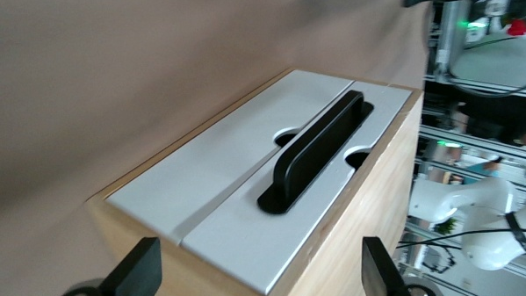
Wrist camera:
1. Robot self-check: advance 30 centimeters in gripper direction; still short of the handle?
no
2. To point my fingers straight at the handle, up or down in my image?
up
3. The gripper must shift which way to line up with the handle, left or right?
right
